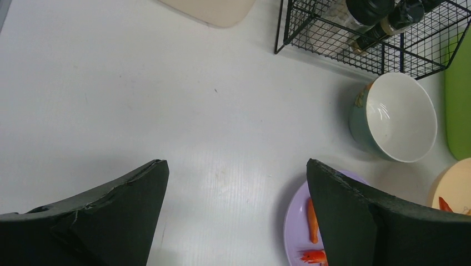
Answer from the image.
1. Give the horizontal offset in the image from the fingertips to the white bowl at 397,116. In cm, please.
right: 30.4
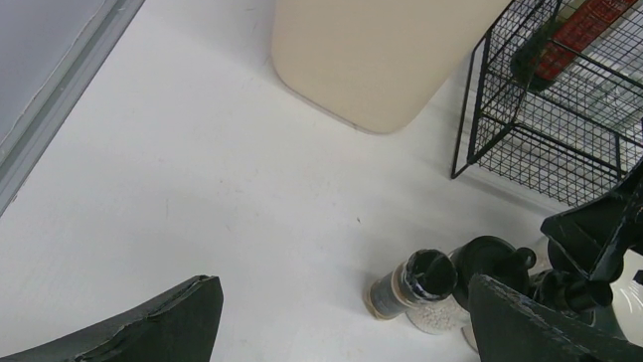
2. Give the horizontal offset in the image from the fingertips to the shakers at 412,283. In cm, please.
right: 4.9
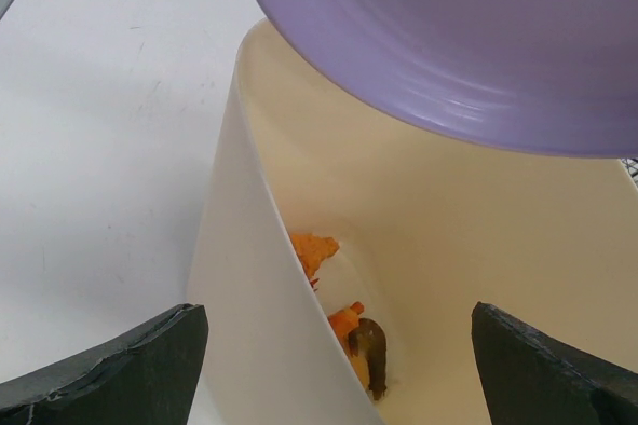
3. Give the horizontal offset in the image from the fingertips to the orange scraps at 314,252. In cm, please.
left: 2.6
